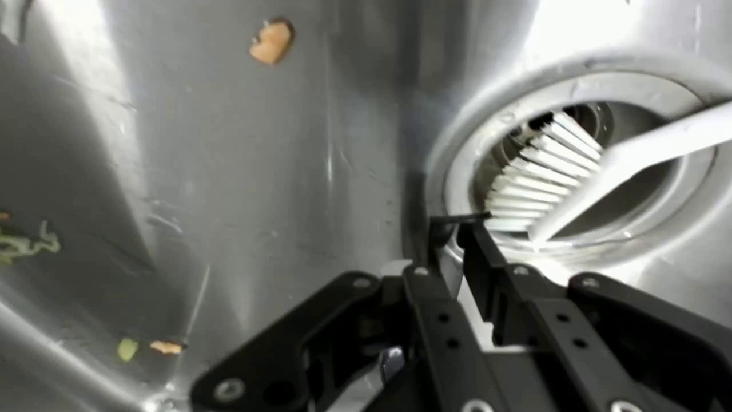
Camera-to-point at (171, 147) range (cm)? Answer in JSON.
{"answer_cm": 17.7}
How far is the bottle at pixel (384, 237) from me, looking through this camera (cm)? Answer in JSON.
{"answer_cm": null}
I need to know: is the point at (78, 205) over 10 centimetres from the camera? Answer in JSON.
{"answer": true}
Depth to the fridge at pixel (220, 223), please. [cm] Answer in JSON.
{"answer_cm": null}
